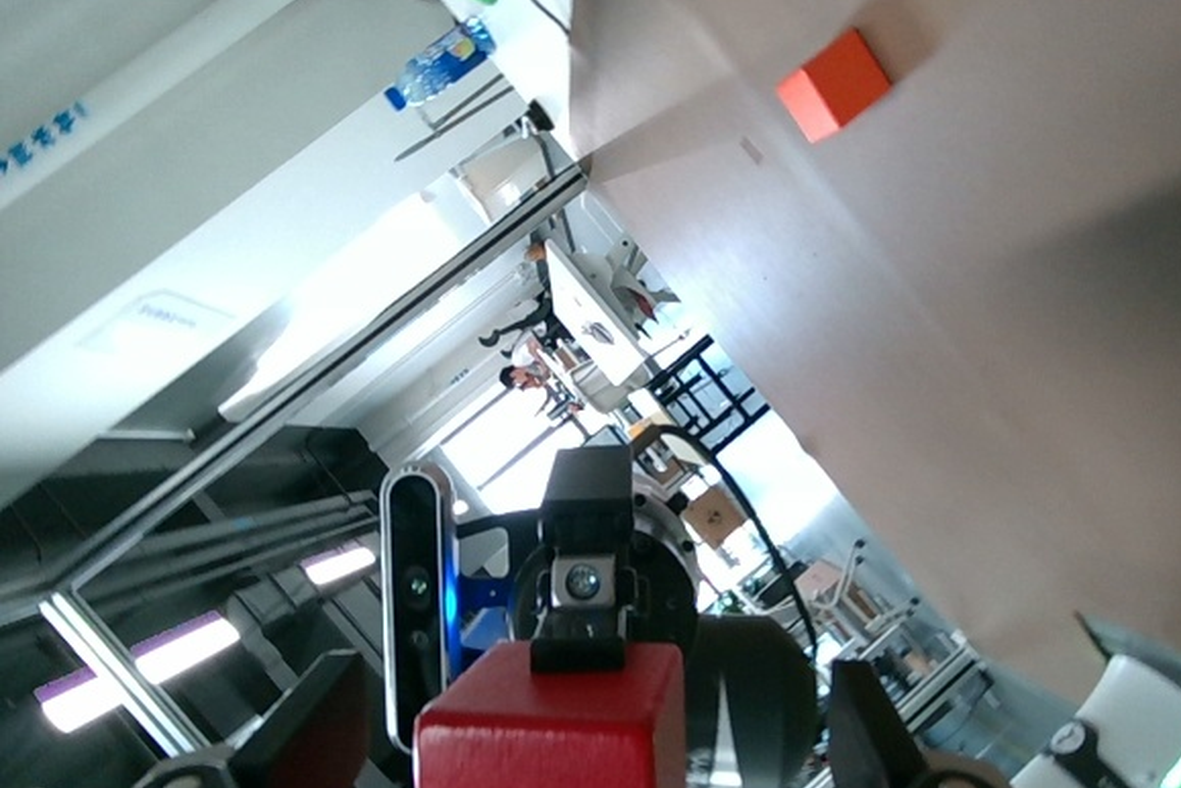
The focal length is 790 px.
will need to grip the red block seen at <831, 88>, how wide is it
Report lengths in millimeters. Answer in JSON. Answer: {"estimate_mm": 64}
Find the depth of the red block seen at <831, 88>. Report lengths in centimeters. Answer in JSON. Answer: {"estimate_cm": 51.4}
